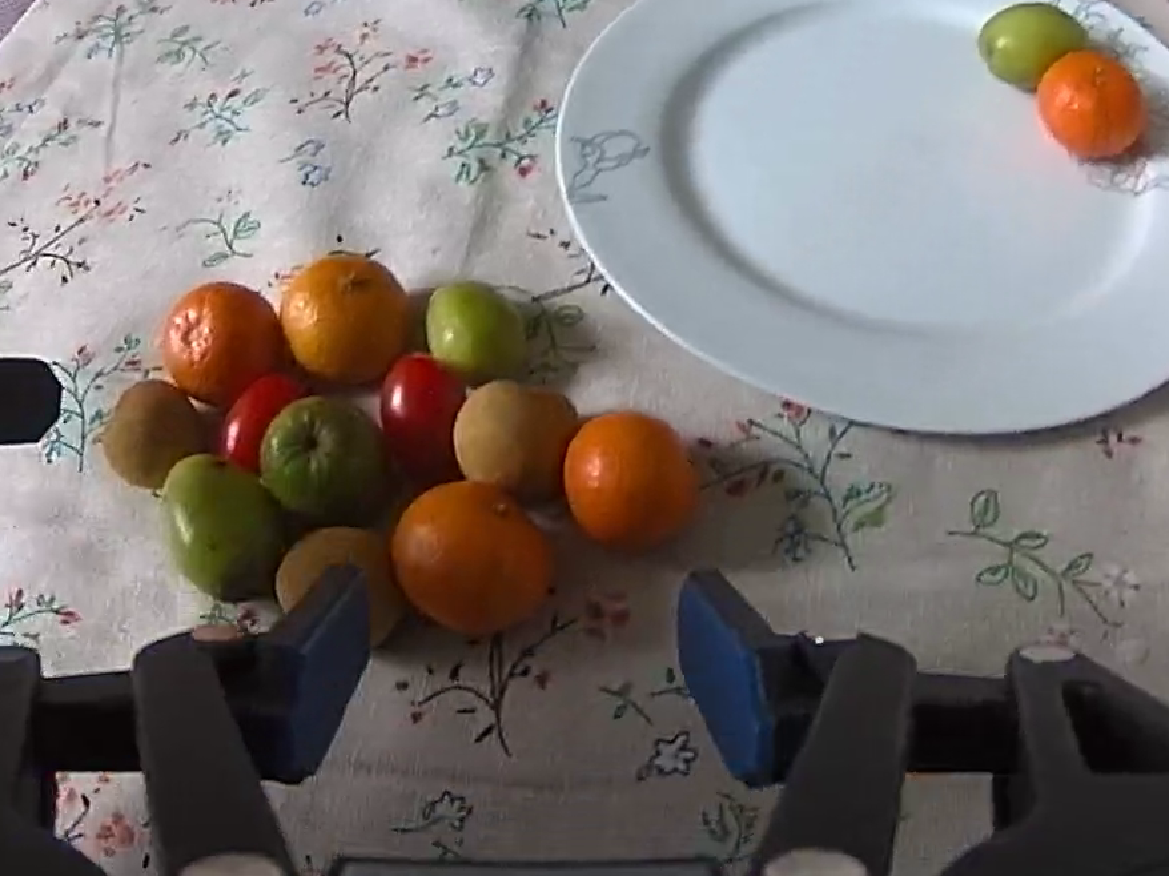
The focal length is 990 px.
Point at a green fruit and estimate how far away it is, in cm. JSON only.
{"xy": [220, 515], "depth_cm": 21.3}
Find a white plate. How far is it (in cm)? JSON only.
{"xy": [798, 167], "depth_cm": 27.2}
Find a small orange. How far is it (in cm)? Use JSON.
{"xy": [1085, 95], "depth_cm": 23.9}
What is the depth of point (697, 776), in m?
0.18
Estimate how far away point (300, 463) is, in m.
0.21
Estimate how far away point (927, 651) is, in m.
0.18
